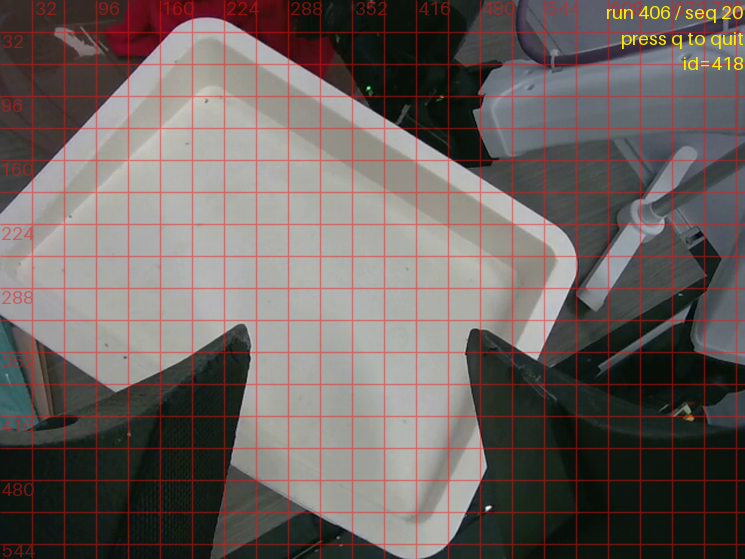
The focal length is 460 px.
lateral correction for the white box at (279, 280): Left.
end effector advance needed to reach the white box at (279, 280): 8 centimeters.
